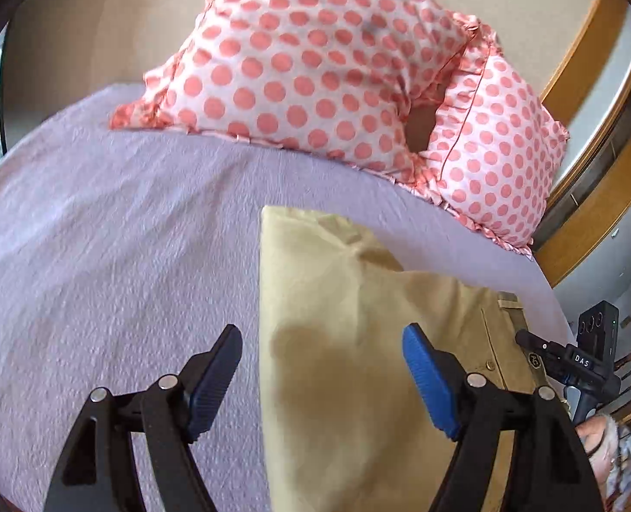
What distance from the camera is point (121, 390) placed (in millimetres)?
99

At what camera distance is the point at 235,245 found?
0.201m

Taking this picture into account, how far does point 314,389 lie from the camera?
12.1 centimetres

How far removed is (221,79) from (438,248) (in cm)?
36.0

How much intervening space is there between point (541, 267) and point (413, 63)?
1.719 m

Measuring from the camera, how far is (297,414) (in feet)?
0.366

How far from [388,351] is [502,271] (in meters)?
0.409

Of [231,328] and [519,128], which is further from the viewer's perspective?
[519,128]

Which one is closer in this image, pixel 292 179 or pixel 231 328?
pixel 231 328

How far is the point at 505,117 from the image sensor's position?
1.168 feet

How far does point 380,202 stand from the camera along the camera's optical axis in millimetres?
349

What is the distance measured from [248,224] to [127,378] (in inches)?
6.12

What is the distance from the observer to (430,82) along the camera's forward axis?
1.248 ft

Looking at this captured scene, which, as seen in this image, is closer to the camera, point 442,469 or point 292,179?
point 442,469

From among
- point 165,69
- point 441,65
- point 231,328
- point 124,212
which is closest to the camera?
point 231,328

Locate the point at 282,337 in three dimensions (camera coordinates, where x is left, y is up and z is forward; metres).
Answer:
(0.018, -0.043, 0.137)

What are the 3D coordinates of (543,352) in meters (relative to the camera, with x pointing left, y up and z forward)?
(-0.252, -0.106, 0.198)

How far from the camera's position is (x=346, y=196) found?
0.321 meters

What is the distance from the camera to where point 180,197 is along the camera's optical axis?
20.5 cm

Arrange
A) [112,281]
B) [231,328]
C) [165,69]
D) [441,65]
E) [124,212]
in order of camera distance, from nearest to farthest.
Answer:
1. [231,328]
2. [112,281]
3. [124,212]
4. [165,69]
5. [441,65]

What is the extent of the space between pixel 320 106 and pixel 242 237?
216 mm

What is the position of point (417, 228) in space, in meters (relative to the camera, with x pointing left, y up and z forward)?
(-0.142, 0.038, 0.350)

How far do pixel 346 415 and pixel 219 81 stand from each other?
1.144ft
